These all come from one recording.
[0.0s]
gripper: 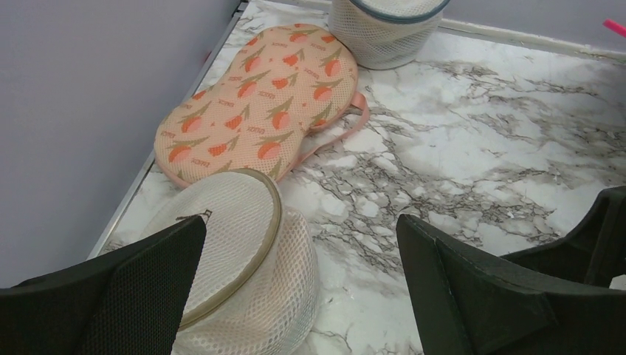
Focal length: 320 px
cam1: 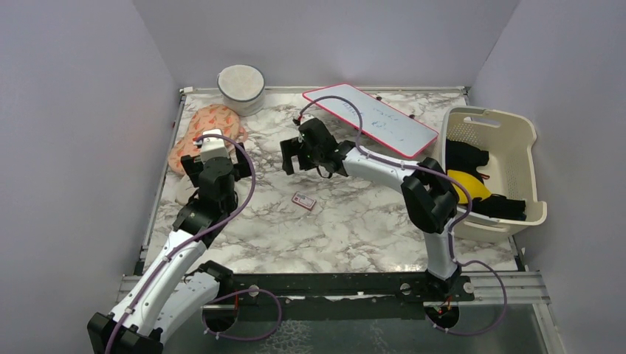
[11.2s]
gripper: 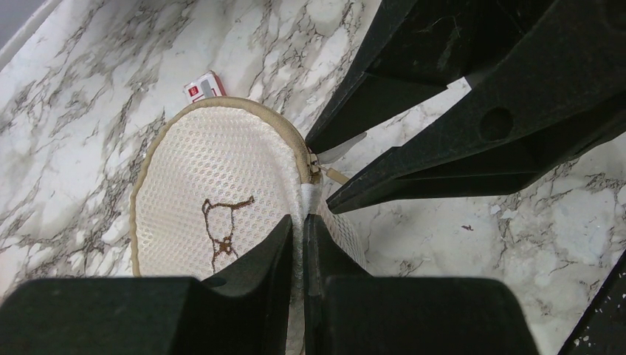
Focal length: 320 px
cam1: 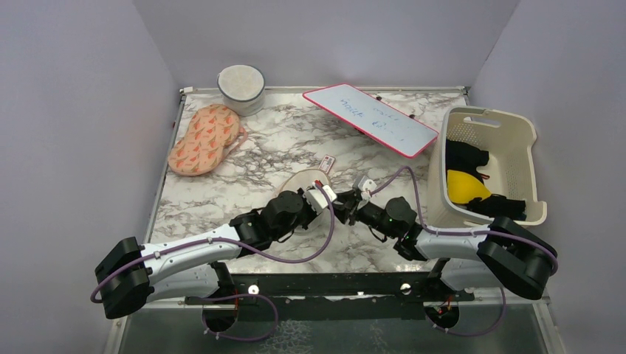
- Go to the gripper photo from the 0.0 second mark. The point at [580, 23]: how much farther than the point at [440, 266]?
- 15.6 inches
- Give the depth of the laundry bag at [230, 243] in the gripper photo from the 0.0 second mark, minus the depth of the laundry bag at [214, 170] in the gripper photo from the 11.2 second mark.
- 3.0 inches
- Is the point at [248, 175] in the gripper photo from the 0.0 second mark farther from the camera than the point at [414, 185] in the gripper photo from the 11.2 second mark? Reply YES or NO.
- YES
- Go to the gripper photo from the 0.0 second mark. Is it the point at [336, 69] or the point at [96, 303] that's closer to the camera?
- the point at [96, 303]
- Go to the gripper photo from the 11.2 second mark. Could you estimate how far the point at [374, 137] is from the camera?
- 11.5 inches
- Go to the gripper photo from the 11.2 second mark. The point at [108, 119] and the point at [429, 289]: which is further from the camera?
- the point at [108, 119]
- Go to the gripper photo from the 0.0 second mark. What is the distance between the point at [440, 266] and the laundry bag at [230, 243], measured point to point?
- 7.5 inches
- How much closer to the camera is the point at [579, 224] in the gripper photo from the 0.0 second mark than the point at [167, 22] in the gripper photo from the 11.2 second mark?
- 7.9 inches
